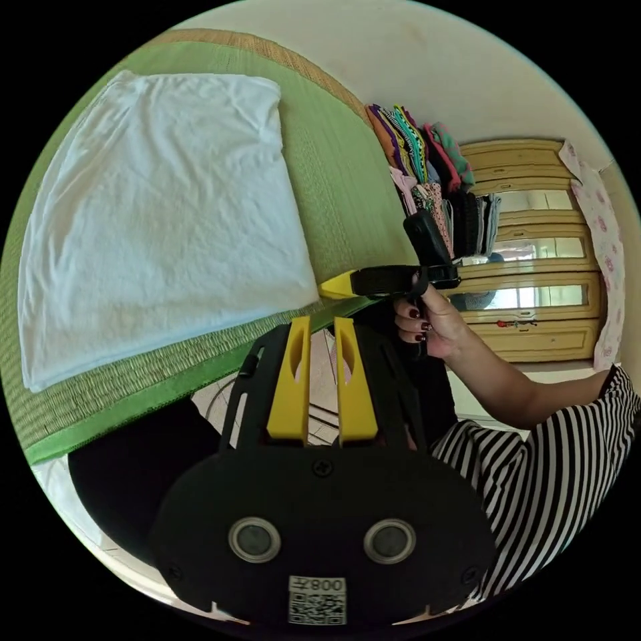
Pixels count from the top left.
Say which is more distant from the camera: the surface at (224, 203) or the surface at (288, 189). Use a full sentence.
Between the surface at (288, 189) and the surface at (224, 203), the one that lies farther from the camera is the surface at (288, 189).
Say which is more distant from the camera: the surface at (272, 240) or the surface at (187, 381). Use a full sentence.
Between the surface at (187, 381) and the surface at (272, 240), the one that lies farther from the camera is the surface at (272, 240).
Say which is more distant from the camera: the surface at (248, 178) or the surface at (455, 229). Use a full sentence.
Between the surface at (455, 229) and the surface at (248, 178), the one that lies farther from the camera is the surface at (455, 229).
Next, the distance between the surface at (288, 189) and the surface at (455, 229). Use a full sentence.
A string stretched from the surface at (288, 189) to the surface at (455, 229) would measure 47.2 in.
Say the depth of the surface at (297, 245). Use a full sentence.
The surface at (297, 245) appears at a camera distance of 9.8 in.
